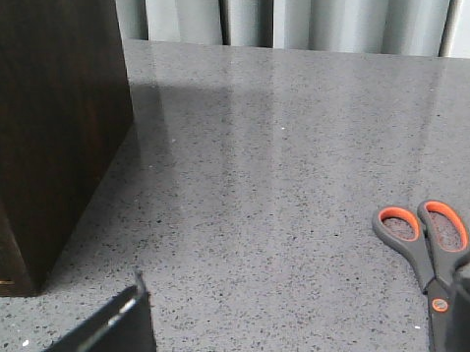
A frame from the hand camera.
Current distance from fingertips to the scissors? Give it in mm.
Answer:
278 mm
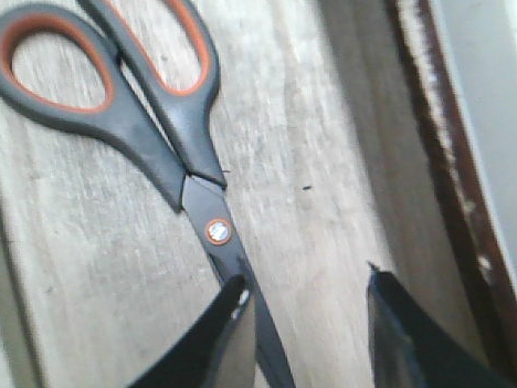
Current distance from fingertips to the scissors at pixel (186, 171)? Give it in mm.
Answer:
117 mm
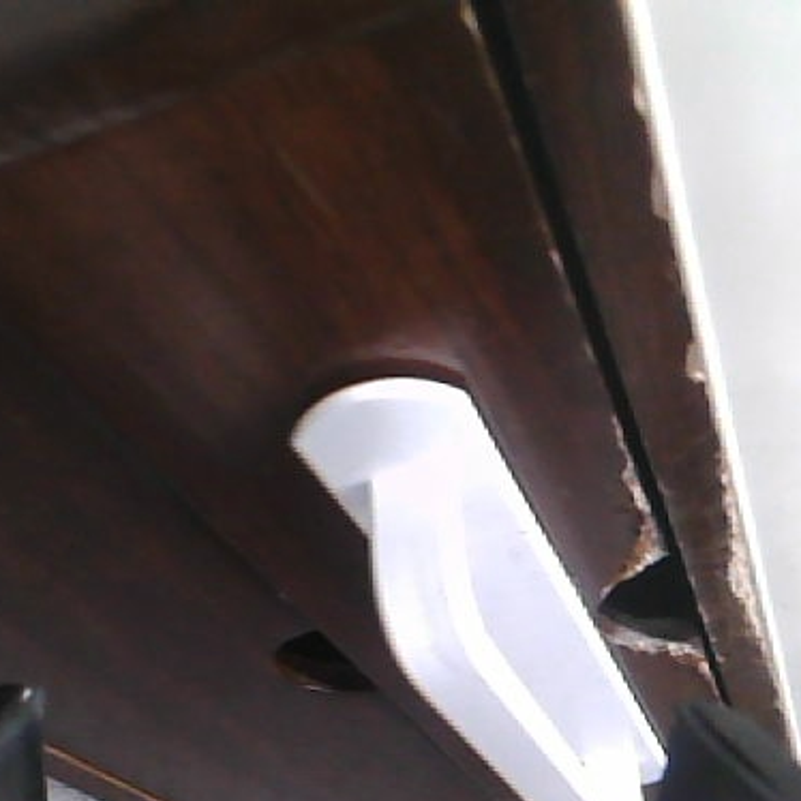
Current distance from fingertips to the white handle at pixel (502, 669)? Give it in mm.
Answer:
76 mm
